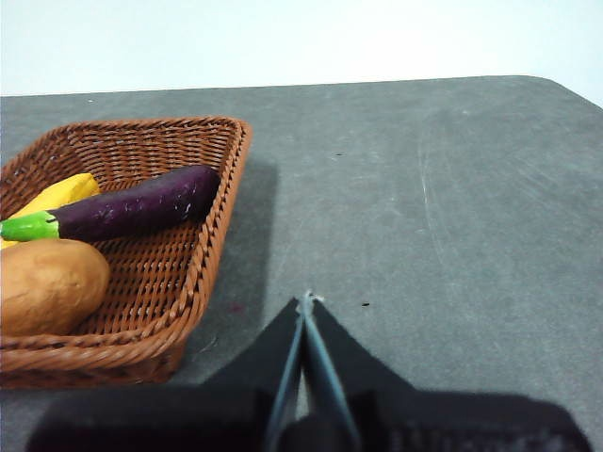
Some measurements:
Query: Is distance camera to the purple eggplant seen at (131, 207) smaller than 13 cm?
Result: no
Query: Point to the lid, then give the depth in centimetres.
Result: no lid in view
Query: i need the depth for the point at (559, 137)
Answer in centimetres.
Result: 51.1
Query: Give the pixel coordinates of the basket.
Result: (221, 207)
Query: The point at (562, 298) to the point at (184, 247), how far (centimetres)?
Result: 27.5
